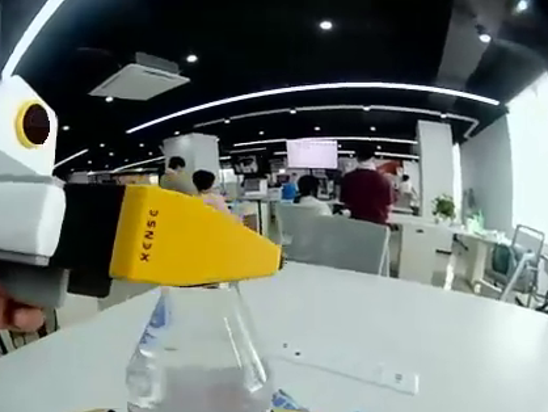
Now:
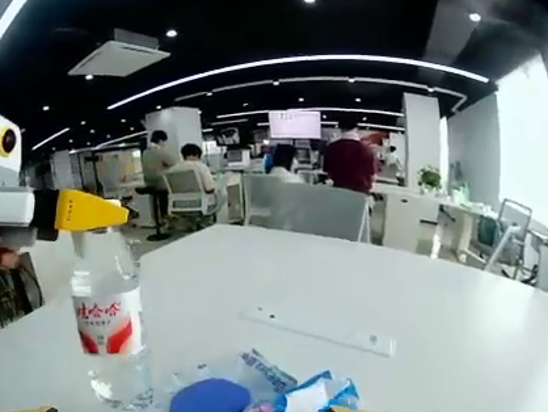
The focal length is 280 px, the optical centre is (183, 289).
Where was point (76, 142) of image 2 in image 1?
[95, 164]
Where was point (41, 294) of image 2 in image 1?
[56, 319]
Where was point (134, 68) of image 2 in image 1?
[154, 93]
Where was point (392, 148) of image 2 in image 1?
[405, 177]
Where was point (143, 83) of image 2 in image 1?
[163, 108]
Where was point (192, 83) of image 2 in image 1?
[210, 109]
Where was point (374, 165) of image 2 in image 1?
[390, 195]
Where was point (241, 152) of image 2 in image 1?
[259, 181]
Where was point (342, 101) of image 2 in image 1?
[358, 130]
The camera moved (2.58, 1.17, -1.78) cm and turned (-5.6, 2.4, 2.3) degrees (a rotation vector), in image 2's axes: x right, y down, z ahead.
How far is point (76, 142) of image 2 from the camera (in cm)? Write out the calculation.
Match in image 1: (95, 164)
Lens distortion: too large to triangulate
Depth by eye ~ 543.9 cm
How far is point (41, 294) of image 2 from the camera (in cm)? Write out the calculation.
Match in image 1: (56, 319)
Lens distortion: too large to triangulate
Depth by eye ~ 206.3 cm
